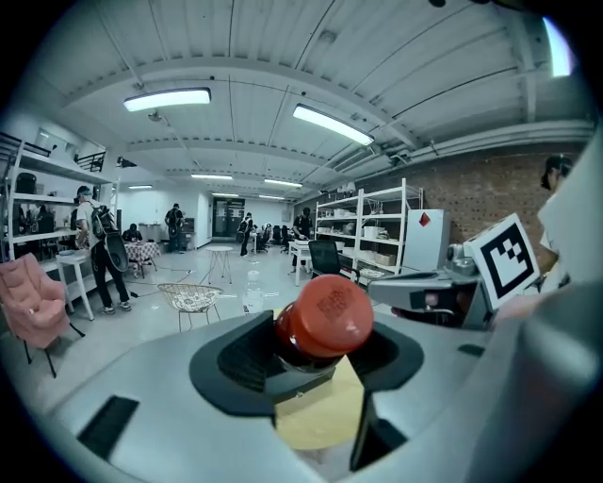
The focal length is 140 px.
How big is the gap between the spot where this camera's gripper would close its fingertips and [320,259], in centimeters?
174.3

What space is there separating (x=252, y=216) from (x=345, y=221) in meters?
3.564

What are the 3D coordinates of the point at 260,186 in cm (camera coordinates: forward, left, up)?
(510.0, 165.4, 205.2)

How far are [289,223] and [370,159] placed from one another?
385.0cm

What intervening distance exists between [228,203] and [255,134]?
3563 mm

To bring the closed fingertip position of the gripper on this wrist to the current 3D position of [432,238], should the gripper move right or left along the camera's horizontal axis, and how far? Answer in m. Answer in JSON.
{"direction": "right", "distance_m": 1.713}

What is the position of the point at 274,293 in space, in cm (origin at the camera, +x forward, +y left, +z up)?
(238.9, 51.7, -94.8)

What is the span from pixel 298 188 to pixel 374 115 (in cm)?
392.5

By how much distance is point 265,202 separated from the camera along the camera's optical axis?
18.041 ft

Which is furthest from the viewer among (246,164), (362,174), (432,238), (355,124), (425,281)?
(246,164)

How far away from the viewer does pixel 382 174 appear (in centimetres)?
295.7

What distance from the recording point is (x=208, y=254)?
4382 millimetres

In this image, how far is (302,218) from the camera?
353.7cm

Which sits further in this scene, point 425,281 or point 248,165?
point 248,165

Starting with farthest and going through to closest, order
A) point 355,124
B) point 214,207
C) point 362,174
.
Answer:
1. point 214,207
2. point 362,174
3. point 355,124

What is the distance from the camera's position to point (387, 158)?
2340 mm

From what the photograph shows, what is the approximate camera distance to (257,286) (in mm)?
379

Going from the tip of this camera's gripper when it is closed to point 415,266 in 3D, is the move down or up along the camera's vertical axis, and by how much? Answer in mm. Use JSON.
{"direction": "down", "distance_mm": 330}

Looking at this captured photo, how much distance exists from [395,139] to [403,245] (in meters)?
1.990

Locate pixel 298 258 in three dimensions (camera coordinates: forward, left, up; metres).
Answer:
(2.664, 0.109, -0.338)

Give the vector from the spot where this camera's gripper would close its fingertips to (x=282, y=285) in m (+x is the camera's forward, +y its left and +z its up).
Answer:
(2.654, 0.446, -0.857)

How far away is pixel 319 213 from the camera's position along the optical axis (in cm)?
478.5

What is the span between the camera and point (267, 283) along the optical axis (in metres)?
2.802

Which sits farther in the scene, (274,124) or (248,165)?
(248,165)

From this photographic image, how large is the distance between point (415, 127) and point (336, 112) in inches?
53.23

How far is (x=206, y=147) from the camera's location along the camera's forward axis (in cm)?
241.7

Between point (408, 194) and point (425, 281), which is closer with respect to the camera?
point (425, 281)
